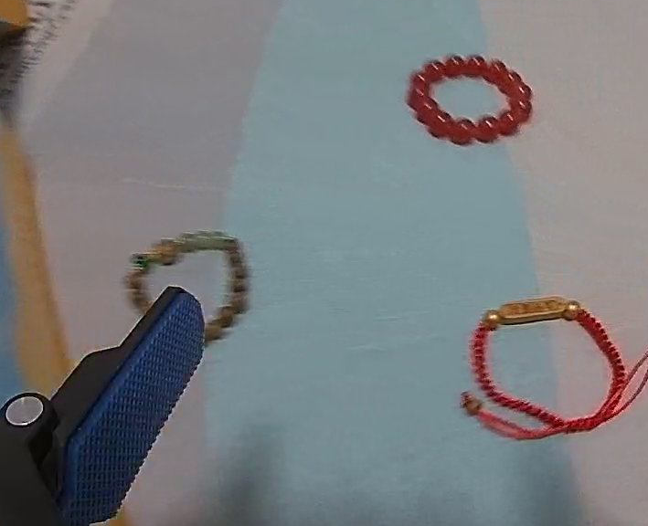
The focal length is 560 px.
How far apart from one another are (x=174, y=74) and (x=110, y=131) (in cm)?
5.9

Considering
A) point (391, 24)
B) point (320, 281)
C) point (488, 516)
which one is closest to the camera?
point (488, 516)

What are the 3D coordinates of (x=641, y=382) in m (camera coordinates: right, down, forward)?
(0.131, 0.057, 0.210)

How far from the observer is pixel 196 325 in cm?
12.2

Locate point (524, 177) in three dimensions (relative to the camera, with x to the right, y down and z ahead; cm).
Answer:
(10.2, -4.2, 27.3)

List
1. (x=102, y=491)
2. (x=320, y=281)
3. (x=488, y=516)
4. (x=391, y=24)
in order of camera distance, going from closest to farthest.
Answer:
(x=102, y=491)
(x=488, y=516)
(x=320, y=281)
(x=391, y=24)

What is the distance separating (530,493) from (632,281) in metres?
0.11

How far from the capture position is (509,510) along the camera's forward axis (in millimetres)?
196

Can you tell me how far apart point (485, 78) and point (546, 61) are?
46mm

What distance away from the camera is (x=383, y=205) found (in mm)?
274

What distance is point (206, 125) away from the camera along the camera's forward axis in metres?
0.32

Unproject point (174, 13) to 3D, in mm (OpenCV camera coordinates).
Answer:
(-120, -181, 385)

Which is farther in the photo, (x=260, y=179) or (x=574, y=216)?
(x=260, y=179)

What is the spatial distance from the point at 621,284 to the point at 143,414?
0.22m

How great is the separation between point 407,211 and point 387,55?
0.12m

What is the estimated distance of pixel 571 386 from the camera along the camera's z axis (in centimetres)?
21.5

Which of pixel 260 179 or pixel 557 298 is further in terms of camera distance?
pixel 260 179

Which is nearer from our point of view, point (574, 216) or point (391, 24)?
point (574, 216)

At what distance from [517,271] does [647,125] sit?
132 mm

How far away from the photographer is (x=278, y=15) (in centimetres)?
36.9

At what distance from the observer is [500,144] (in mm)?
286

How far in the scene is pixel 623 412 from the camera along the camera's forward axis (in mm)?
206

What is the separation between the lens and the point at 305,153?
29.6cm
